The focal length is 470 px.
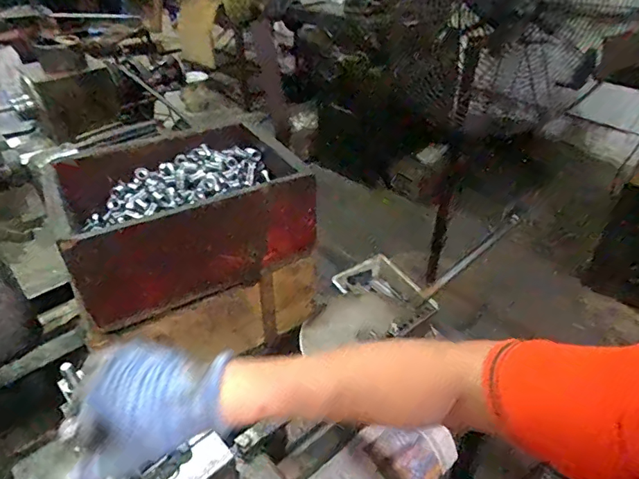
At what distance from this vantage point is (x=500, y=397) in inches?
14.21

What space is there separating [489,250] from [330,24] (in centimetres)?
221.8

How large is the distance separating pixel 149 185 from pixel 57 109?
64.0 cm

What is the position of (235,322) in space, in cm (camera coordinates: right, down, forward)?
(-13.7, 13.5, 76.2)

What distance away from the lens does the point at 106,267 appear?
1.947 feet

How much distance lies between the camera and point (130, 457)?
13.09 inches

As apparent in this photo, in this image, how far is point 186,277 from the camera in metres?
0.669

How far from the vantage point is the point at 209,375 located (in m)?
0.360

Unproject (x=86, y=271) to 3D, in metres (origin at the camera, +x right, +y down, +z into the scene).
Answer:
(-0.289, 0.040, 0.582)

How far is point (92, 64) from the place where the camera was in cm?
121.4

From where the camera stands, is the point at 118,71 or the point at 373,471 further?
the point at 118,71

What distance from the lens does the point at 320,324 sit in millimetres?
686

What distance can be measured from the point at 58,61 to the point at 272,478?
113.8cm

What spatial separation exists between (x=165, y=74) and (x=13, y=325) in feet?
3.184

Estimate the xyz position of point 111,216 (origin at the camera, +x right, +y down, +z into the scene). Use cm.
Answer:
(-33.0, -3.7, 74.2)

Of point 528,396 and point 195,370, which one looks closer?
point 528,396

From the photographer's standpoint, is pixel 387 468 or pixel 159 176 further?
pixel 159 176

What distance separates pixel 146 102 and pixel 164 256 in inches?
32.50

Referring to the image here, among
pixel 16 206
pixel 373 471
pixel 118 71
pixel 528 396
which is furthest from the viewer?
pixel 118 71

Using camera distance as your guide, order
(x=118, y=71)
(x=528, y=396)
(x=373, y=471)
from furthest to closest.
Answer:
(x=118, y=71) > (x=373, y=471) > (x=528, y=396)

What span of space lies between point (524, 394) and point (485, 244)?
464 mm

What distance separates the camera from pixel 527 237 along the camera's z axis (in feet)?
2.449

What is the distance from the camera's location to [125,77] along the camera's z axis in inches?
49.98
